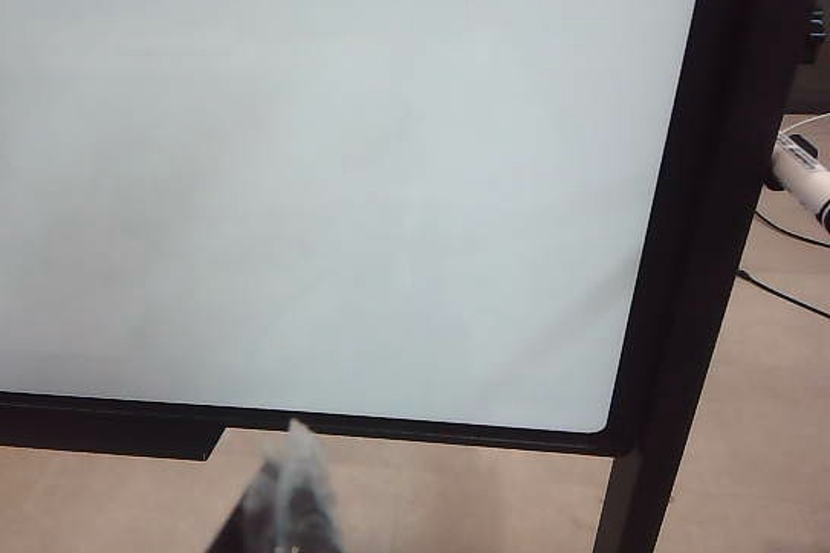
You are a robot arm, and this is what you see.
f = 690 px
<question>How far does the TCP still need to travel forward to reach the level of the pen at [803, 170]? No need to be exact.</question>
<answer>Still 17 centimetres.</answer>
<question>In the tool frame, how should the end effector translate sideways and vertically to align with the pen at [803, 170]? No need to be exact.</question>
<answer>Go 17 centimetres to the right and 4 centimetres down.</answer>
